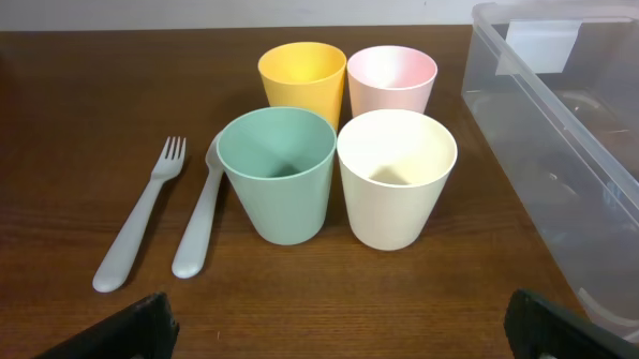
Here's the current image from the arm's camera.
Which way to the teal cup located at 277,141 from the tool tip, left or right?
Looks like left.
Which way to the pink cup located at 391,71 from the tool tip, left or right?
Looks like right.
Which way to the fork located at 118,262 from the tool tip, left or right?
Looks like left.
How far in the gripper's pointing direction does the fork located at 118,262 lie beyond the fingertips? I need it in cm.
Around 13.1 cm to go.
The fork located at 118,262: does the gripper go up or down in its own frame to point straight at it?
For pointing at the fork located at 118,262, the required vertical shift in the gripper's own frame is down.
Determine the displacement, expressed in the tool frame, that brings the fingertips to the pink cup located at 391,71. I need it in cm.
The gripper should go 4.5 cm right, 2.5 cm up and 27.5 cm forward.
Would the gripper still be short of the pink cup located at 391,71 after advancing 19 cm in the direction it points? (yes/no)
Yes.
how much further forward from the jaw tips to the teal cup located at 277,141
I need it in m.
Approx. 0.187 m.
